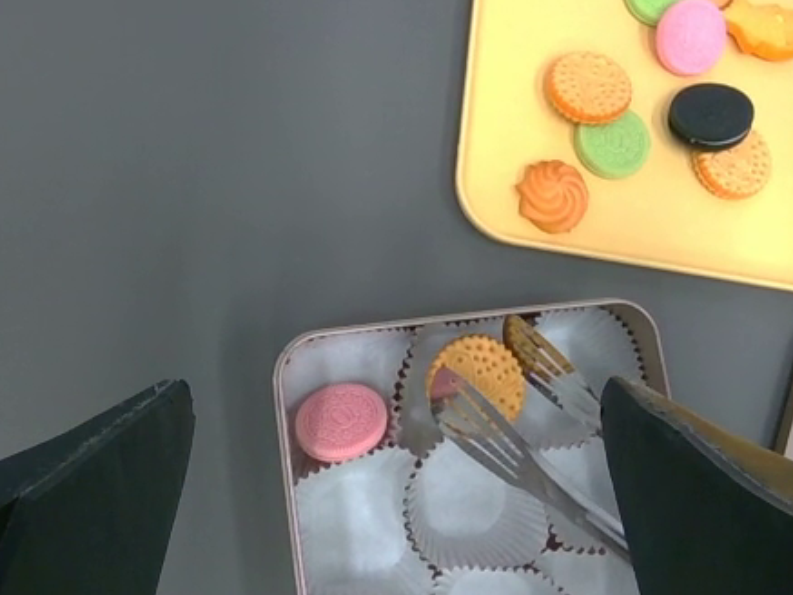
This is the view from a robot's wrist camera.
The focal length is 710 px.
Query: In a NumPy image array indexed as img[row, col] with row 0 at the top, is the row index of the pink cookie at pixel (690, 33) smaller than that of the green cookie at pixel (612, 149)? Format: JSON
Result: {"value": "yes"}
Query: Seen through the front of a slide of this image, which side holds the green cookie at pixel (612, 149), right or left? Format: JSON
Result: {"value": "right"}
